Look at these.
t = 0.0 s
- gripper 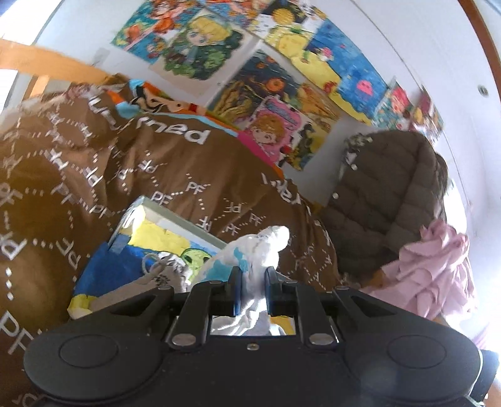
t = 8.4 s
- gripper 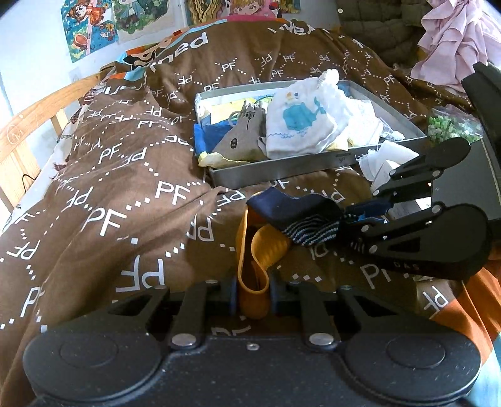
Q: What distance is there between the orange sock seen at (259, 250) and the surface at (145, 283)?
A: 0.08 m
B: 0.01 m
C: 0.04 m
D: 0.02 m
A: A
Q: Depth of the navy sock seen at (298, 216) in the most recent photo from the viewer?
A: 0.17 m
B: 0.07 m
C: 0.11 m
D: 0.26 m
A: A
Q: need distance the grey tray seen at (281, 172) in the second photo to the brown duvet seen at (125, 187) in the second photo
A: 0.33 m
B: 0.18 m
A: B
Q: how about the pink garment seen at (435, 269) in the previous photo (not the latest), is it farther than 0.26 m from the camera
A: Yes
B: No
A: A
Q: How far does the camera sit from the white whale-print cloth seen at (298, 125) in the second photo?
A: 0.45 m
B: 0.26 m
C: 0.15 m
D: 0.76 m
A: B
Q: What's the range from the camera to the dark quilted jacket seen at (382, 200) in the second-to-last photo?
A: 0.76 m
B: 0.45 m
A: A
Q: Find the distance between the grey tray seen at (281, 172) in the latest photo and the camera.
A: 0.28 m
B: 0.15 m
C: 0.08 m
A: A
